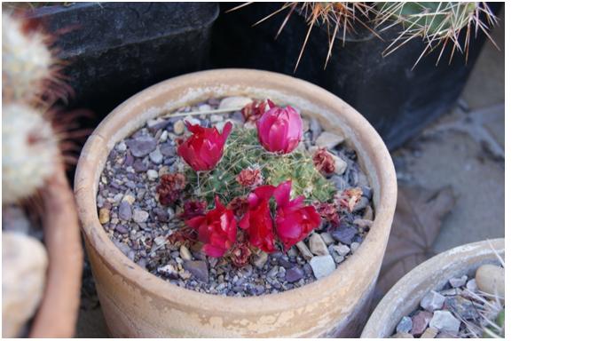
Operator: how far away is the magenta flower seen at (203, 146) from the camera in this shot
Robot: Around 68.0 cm.
Operator: Depth order question: does the open flower bloom seen at (293, 217) come after the spot at (432, 221) going away from the camera?
Robot: no
Operator: does the terracotta pot seen at (214, 312) exceed 30 cm in distance from the camera
Robot: yes
Operator: Now find how far the open flower bloom seen at (293, 217) is from the terracotta pot seen at (214, 312).
Robot: approx 7.6 cm
Operator: Guess how far the spot at (471, 287) is from the lens.
Robot: It's about 73.2 cm away.
